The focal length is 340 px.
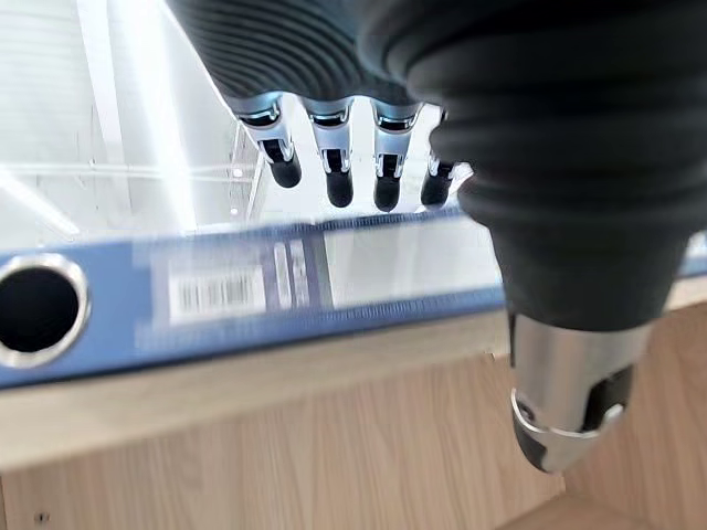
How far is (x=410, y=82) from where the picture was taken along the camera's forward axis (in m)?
0.060

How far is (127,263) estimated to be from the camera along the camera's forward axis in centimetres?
10.2

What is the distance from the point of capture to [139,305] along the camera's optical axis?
0.099 m

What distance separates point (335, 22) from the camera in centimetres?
6.6

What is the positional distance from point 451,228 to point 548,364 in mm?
61

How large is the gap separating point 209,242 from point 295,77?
53 mm

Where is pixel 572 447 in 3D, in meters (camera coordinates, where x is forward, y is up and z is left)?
(0.080, -0.037, -0.048)

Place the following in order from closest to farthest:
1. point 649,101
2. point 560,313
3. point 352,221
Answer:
1. point 649,101
2. point 560,313
3. point 352,221

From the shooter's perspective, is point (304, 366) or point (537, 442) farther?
point (304, 366)

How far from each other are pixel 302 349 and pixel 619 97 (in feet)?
0.331

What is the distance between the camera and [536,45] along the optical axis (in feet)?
0.150

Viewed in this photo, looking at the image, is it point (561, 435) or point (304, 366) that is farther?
point (304, 366)

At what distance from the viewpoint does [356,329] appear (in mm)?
113

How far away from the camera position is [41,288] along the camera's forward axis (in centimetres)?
10.1

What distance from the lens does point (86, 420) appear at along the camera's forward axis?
0.094 metres

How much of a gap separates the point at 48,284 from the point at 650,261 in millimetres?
143

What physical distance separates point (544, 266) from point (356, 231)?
63 mm

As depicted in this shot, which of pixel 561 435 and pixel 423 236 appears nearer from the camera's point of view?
pixel 561 435

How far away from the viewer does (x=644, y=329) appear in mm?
63

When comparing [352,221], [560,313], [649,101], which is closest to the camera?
[649,101]

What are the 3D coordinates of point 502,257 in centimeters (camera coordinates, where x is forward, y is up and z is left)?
(6.7, 0.5, -2.7)

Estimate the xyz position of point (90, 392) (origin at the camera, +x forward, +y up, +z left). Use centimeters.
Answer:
(9.6, -3.0, 7.5)
